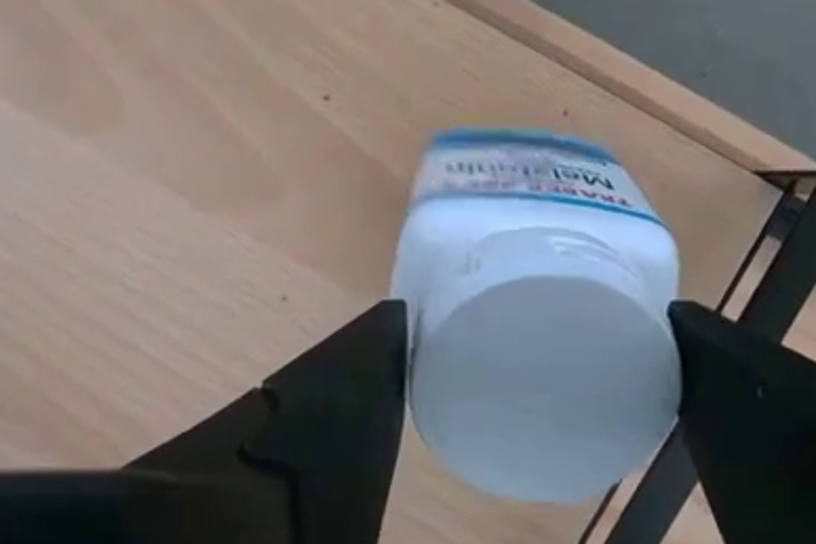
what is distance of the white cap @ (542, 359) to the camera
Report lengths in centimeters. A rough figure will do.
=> 9 centimeters, roughly.
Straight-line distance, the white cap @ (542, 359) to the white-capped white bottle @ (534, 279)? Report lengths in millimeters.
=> Roughly 11 millimeters in a straight line.
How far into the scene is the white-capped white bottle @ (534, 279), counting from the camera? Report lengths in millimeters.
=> It's about 91 millimeters away.
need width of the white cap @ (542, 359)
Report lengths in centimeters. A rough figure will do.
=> Probably around 4 centimeters.
